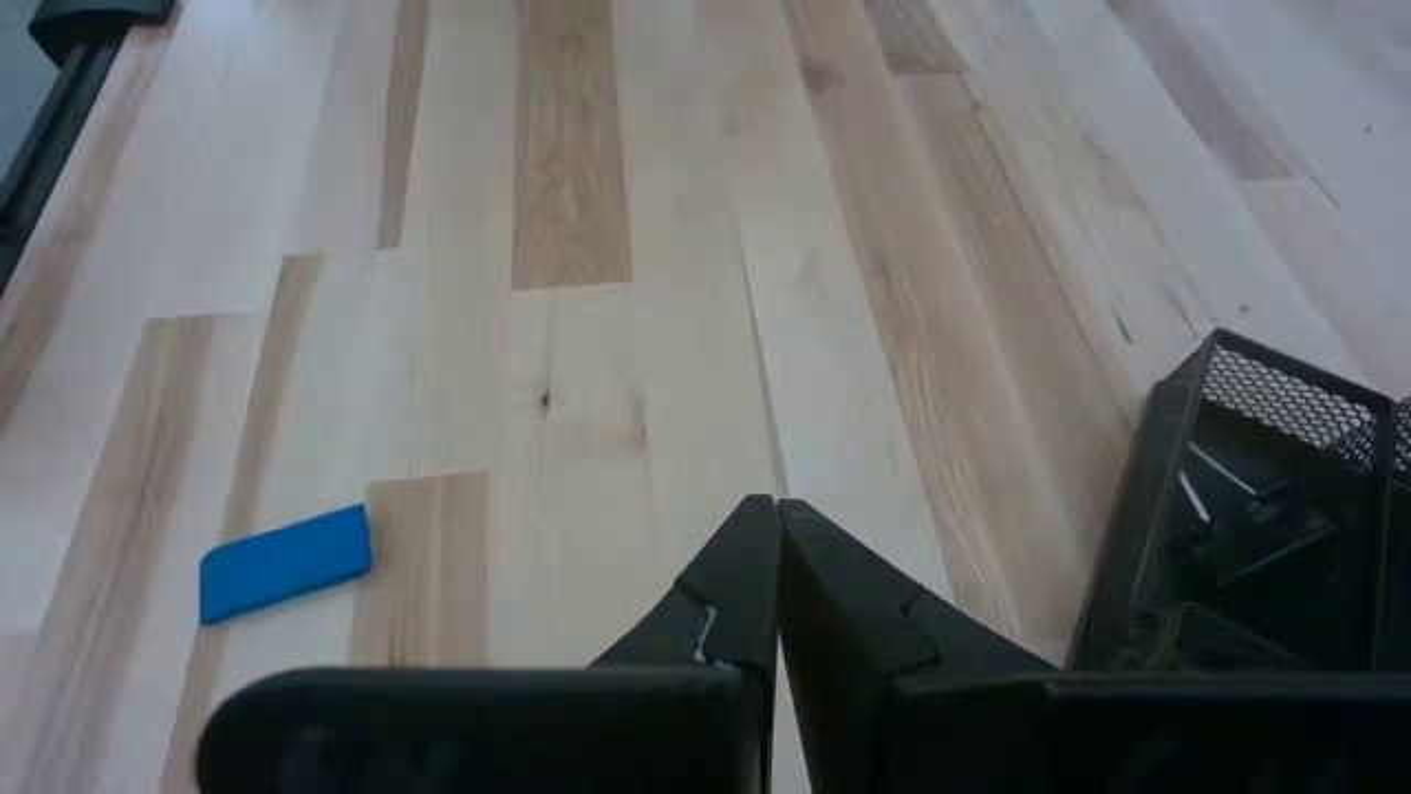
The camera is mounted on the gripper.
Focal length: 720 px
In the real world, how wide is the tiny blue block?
It measures about 21 millimetres.
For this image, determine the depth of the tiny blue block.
About 209 millimetres from the camera.
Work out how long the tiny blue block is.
48 millimetres or so.
